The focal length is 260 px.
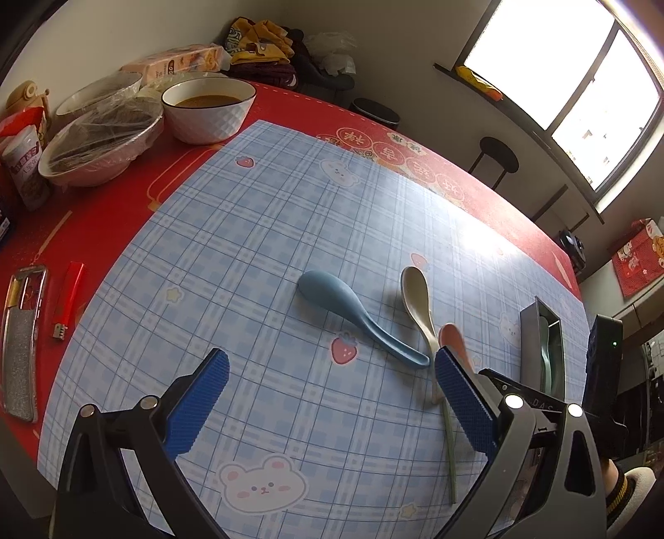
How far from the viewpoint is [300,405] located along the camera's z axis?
7.32 inches

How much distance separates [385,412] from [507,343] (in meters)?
0.225

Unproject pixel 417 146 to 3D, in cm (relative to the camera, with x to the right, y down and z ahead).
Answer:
(20.7, -30.6, 52.4)

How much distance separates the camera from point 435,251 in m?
0.335

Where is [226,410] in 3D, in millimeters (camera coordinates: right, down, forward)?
(-80, 104, 166)

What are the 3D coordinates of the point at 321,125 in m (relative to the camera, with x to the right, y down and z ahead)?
(-0.016, -0.293, 0.434)

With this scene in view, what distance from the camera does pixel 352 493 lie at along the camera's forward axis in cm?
15.4

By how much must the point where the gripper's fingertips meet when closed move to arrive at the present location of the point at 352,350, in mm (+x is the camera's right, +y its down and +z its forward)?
(20, 33, 95)

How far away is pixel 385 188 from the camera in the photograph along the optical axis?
37.6 cm

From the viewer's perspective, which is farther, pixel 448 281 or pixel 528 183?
pixel 528 183

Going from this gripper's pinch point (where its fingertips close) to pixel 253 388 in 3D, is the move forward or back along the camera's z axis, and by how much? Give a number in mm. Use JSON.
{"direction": "forward", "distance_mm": 52}

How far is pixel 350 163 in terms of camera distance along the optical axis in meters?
0.384

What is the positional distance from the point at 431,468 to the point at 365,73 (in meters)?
1.360

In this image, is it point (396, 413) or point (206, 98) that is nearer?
point (396, 413)

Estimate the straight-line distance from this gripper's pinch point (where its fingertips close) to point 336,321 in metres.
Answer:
0.105

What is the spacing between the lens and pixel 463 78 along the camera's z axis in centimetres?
80.0

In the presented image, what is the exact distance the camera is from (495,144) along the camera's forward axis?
0.952 m

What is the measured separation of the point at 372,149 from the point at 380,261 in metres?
0.270

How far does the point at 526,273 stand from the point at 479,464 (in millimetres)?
388

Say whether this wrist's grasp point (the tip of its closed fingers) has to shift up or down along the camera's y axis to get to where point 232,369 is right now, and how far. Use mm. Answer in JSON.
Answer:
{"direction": "down", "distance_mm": 40}

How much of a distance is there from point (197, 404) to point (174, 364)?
0.124m

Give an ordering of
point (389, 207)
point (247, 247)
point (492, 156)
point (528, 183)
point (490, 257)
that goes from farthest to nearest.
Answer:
1. point (528, 183)
2. point (492, 156)
3. point (490, 257)
4. point (389, 207)
5. point (247, 247)

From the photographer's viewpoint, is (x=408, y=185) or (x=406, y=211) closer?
(x=406, y=211)

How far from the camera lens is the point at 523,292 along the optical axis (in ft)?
1.215

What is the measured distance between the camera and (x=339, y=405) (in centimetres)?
19.5

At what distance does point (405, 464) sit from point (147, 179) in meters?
0.429

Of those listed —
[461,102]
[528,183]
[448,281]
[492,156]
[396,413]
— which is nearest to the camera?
[396,413]
